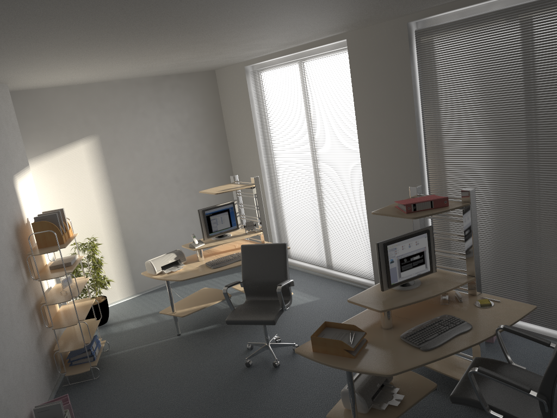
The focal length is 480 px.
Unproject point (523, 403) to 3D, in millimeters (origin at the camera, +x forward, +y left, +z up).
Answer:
(2795, -1420, -1124)

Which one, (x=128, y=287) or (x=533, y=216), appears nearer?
(x=533, y=216)

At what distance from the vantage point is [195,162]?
7.32 metres

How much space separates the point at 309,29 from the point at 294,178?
270 cm

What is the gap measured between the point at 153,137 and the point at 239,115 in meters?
1.30

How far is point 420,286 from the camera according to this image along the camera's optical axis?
3.66m

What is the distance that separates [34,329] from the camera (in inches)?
178

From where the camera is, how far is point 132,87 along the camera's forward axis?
6.65m

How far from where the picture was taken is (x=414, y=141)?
4.83 m

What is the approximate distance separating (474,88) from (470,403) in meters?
2.69

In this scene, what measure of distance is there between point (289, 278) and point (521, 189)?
2.24 metres

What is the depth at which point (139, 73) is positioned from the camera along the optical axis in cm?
608

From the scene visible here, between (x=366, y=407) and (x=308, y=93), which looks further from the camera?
(x=308, y=93)

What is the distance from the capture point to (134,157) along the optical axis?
6.75 m

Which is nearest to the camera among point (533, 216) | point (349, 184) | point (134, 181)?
point (533, 216)

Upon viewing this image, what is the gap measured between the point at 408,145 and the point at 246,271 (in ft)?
6.81

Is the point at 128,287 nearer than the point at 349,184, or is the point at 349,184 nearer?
the point at 349,184

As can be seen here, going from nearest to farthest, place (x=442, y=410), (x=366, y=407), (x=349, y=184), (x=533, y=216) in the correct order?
(x=366, y=407) < (x=442, y=410) < (x=533, y=216) < (x=349, y=184)

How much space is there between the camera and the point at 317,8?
11.1 feet

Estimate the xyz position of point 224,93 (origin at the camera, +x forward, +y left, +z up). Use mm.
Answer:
(7358, 826, 1755)

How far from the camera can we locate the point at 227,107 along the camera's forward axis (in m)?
7.38

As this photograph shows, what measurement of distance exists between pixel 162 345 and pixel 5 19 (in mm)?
3828

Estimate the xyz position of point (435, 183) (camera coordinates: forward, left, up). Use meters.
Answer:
(4.85, -1.58, 0.25)
